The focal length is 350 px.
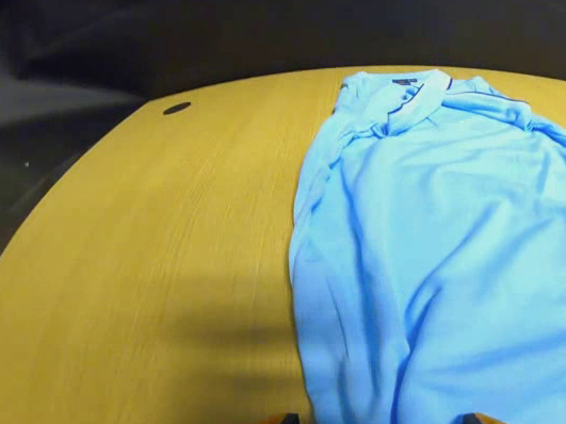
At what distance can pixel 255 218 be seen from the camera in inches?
10.49

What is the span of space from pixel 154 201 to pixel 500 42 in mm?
679

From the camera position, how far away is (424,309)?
166mm

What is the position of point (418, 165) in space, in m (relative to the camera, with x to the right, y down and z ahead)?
(0.115, -0.049, 0.286)

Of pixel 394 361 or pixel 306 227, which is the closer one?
pixel 394 361

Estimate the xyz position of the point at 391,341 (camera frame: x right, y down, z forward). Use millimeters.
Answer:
(51, 72, 152)

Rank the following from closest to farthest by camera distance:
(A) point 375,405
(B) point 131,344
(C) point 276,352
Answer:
1. (A) point 375,405
2. (C) point 276,352
3. (B) point 131,344

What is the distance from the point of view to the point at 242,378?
160 mm

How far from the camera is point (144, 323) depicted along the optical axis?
0.676ft

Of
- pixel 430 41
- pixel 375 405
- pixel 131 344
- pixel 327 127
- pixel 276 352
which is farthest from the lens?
pixel 430 41

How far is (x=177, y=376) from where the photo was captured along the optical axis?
169 mm

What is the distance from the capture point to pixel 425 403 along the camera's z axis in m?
0.119

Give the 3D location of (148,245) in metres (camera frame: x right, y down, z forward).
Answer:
(-0.114, 0.025, 0.273)

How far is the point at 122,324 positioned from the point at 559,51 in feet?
2.838

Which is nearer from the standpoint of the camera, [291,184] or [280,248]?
[280,248]

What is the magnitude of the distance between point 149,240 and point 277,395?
18.6cm

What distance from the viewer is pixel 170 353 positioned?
7.18 inches

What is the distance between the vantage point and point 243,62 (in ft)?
2.128

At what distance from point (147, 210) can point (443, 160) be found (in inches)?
11.03

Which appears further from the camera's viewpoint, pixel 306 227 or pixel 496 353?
pixel 306 227

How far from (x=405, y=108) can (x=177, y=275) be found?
30.9cm

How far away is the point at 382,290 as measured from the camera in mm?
179

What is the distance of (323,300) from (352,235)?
0.200 ft
